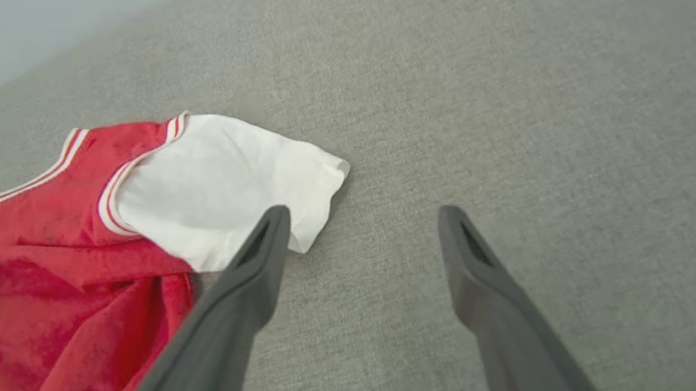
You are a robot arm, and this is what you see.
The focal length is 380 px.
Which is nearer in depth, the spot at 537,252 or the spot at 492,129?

That's the spot at 537,252.

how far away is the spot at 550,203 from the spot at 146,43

roughly 35 cm

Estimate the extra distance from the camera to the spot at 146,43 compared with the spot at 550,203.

Close to 15 cm.

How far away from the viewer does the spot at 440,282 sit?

It's 18 cm away.

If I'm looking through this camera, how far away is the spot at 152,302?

Maybe 19 cm.

